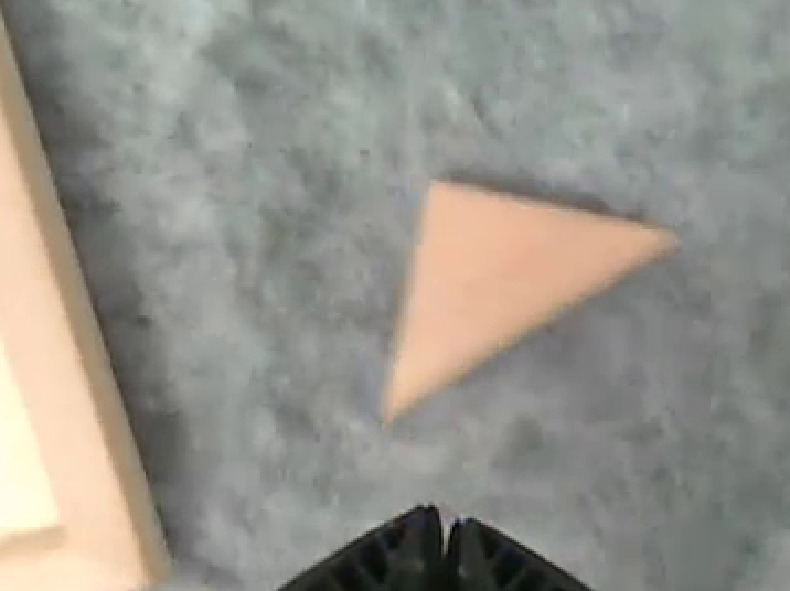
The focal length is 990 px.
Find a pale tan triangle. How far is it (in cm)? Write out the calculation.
Position in the image: (499, 278)
Endpoints: (440, 180), (531, 328)
Apparent size = sqrt((531 - 440)**2 + (328 - 180)**2) = 174 px
Real size ~ 2.5 cm
Depth = focal length * real size / apparent size = 990 * 2.5 / 174 = 14.2 cm
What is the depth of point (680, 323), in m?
0.148
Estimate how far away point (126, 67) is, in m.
0.140
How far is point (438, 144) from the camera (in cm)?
14.3
